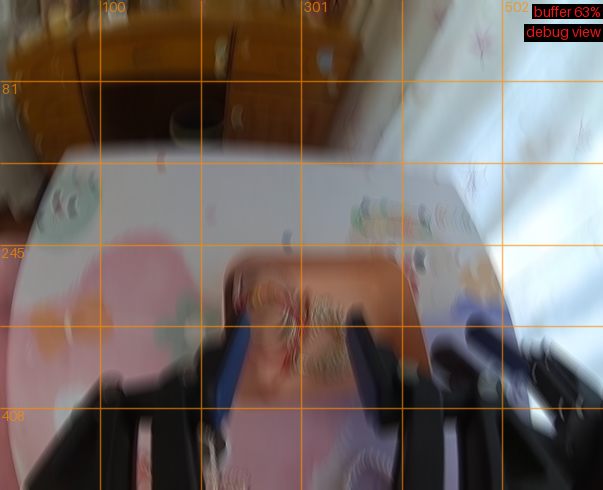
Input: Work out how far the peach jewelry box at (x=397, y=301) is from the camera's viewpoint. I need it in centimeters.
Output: 27.0
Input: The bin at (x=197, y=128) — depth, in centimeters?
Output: 99.3
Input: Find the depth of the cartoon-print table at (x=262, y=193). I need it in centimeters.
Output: 33.1
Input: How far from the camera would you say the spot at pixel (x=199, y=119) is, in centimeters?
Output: 102.0
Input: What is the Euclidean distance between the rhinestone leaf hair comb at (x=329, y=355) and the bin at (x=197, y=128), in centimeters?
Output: 104.5
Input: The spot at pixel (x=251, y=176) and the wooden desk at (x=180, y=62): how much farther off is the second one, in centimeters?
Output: 24.2
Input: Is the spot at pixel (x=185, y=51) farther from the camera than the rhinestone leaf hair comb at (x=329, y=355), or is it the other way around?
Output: spot at pixel (x=185, y=51)
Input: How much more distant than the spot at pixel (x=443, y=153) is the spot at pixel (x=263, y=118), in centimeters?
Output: 31.0
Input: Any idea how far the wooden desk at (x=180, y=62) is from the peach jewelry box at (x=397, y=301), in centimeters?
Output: 76.7
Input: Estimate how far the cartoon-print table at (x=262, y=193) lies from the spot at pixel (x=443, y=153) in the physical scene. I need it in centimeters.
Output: 38.2
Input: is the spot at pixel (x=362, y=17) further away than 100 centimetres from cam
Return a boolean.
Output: False
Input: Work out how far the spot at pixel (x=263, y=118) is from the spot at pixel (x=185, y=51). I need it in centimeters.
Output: 32.5
